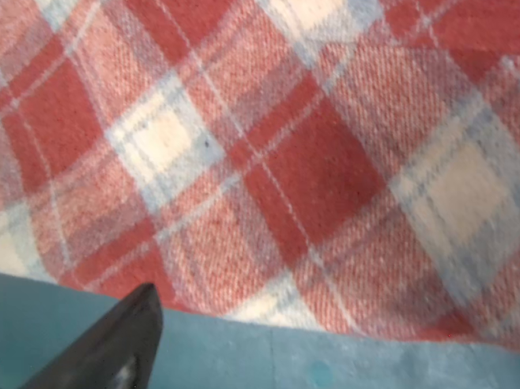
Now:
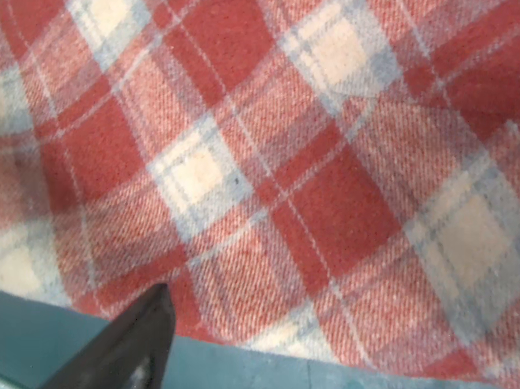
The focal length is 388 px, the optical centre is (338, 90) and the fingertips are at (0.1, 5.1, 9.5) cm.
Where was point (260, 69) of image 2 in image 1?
[227, 19]
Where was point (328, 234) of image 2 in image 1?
[306, 197]
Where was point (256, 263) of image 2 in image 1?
[227, 234]
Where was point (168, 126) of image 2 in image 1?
[126, 87]
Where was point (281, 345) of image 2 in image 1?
[262, 316]
